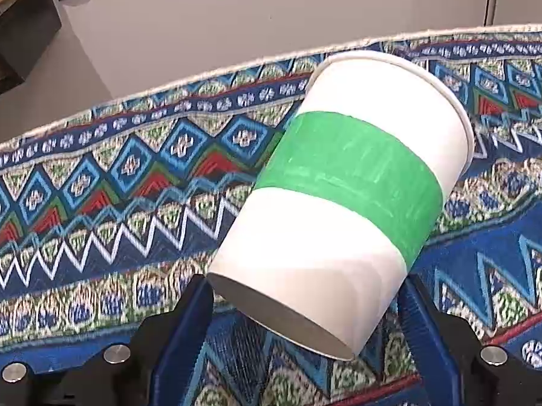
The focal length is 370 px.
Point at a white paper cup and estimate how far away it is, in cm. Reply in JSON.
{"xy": [333, 226], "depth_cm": 9.7}
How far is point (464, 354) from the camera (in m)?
0.075
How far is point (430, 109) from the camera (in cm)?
11.7
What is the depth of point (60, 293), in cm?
14.7
